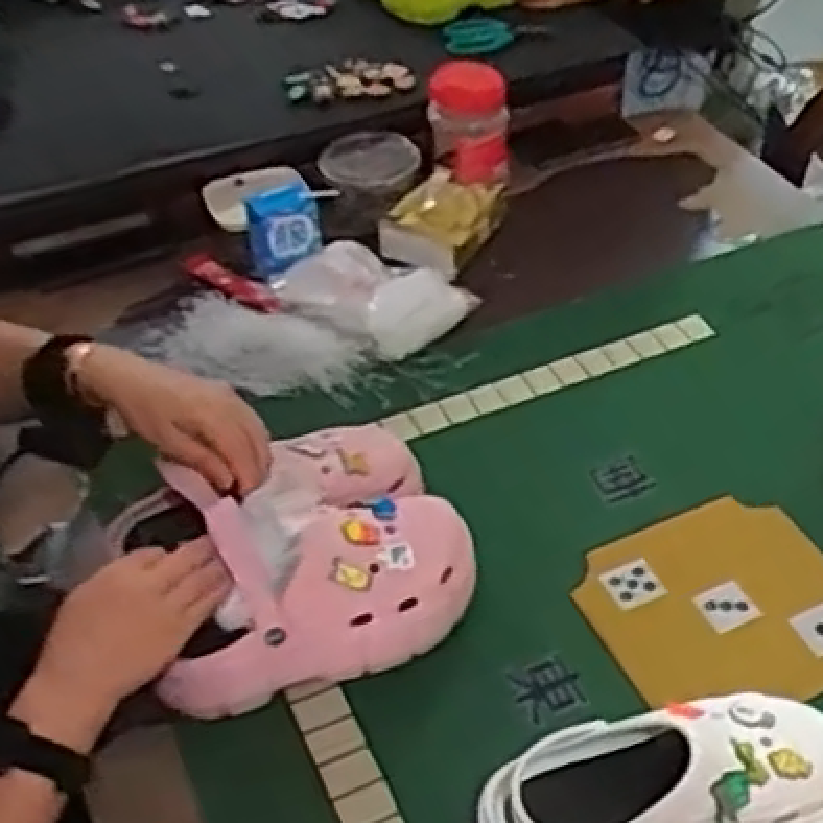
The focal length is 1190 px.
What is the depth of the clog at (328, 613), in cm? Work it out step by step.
Opposite edges: (157, 682), (474, 586)
Actual span ≈ 25.7 cm
Span in pixels = √((474 − 157)² + (682 − 586)²) = 331 px
Distance = focal length × actual span ÷ span in pixels = 1190 × 25.7 ÷ 331 = 92.4 cm
